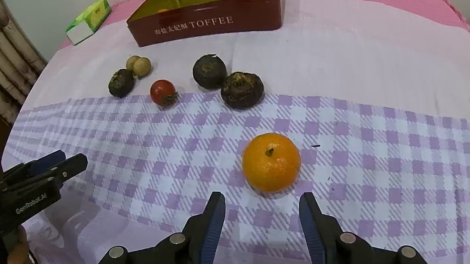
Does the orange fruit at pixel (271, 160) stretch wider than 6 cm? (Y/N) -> N.
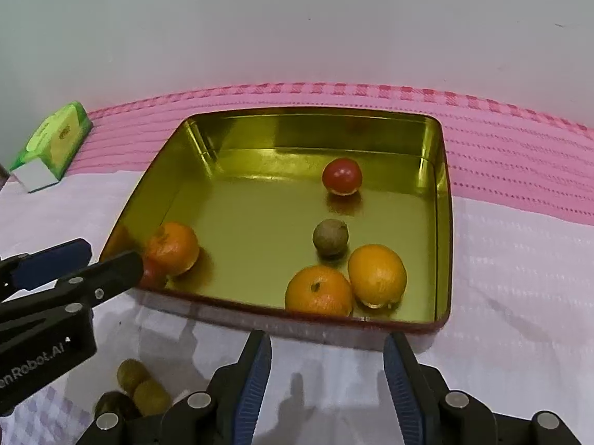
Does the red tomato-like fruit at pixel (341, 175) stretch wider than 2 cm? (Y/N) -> Y.
